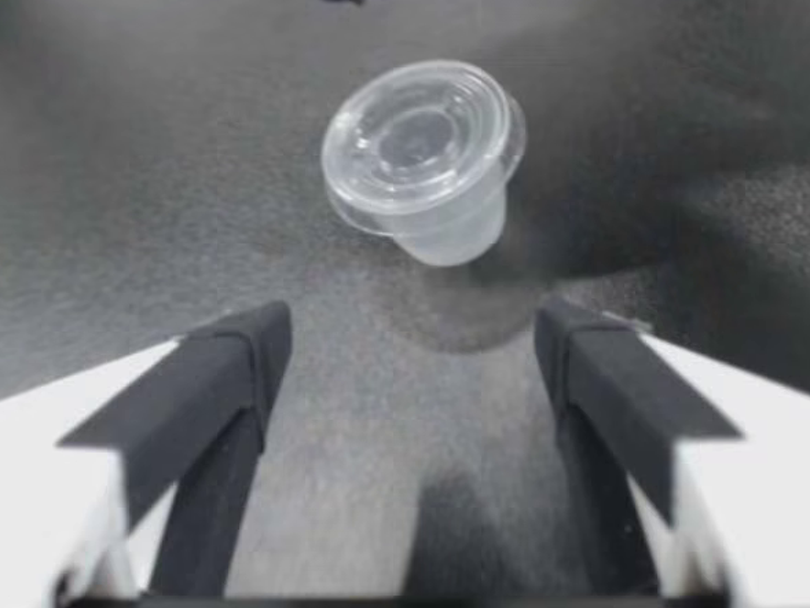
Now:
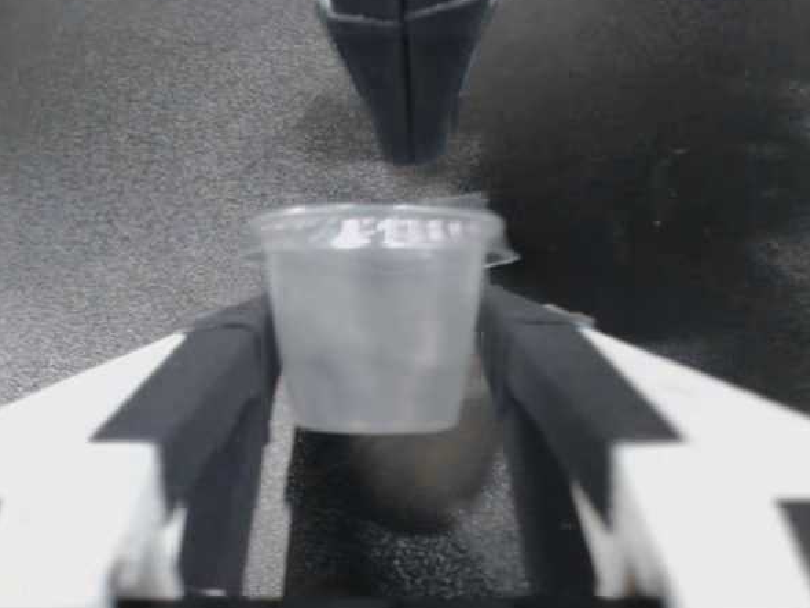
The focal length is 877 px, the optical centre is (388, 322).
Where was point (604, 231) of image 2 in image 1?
[569, 185]
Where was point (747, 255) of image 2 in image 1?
[669, 194]
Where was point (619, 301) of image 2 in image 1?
[578, 229]
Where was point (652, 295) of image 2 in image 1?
[602, 223]
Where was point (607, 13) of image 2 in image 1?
[574, 47]
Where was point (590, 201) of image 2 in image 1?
[559, 166]
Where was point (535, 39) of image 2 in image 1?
[523, 65]
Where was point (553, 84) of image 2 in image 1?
[535, 94]
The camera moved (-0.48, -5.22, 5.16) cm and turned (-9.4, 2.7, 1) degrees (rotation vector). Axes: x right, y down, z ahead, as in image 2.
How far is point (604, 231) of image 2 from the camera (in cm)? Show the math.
Match in image 1: (569, 185)
Lens distortion: small
Without the rotation = (569, 185) rotated by (9.4, -2.7, -1) degrees = (529, 31)
Parallax in y = 31 − 231 = -200 px
Pixels from centre = 31 − 322 = -291 px
Depth = (focal length × move down − pixels from centre × move ahead) ÷ parallax = (877 × (-5.22) − (-291) × 5.16) ÷ (-200) = (-4577.94 − (-1501.56)) ÷ (-200) = -3076.38 ÷ (-200) = 15.4 cm
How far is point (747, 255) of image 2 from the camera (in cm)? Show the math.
Match in image 1: (669, 194)
Lens distortion: small
Without the rotation = (669, 194) rotated by (9.4, -2.7, -1) degrees = (630, 40)
Parallax in y = 40 − 255 = -215 px
Pixels from centre = 40 − 322 = -282 px
Depth = (focal length × move down − pixels from centre × move ahead) ÷ parallax = (877 × (-5.22) − (-282) × 5.16) ÷ (-215) = (-4577.94 − (-1455.12)) ÷ (-215) = -3122.82 ÷ (-215) = 14.5 cm
